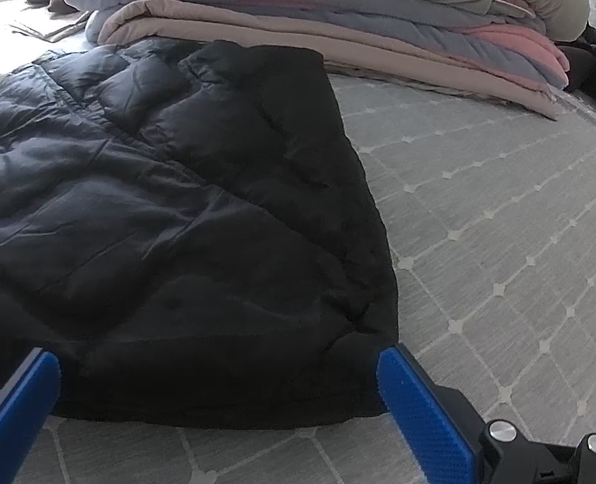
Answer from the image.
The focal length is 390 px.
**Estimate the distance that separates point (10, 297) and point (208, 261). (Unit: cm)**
Estimated: 9.7 centimeters.

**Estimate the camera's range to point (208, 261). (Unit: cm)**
About 17.6 centimeters.

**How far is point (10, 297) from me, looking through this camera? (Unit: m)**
Depth: 0.144 meters.

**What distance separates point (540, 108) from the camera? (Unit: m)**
Approximately 0.698 meters.

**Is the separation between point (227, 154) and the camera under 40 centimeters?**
yes

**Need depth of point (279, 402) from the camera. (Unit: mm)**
Roughly 176 millimeters.

